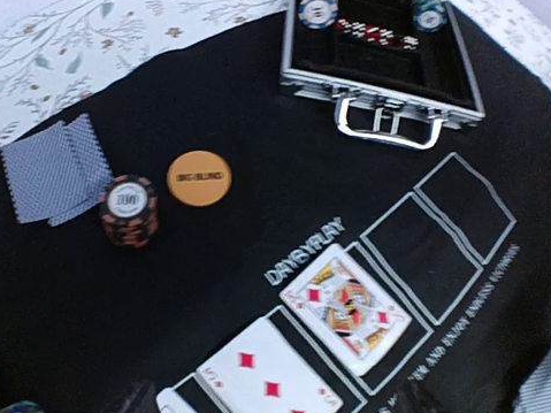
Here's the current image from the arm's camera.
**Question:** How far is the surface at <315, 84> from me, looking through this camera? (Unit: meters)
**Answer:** about 0.334 m

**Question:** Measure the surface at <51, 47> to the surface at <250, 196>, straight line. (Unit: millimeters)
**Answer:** about 269 mm

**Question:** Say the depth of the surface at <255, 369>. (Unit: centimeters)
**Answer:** about 24.6 cm

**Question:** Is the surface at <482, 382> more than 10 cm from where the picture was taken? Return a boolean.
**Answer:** true

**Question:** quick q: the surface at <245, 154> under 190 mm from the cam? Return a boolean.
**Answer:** false

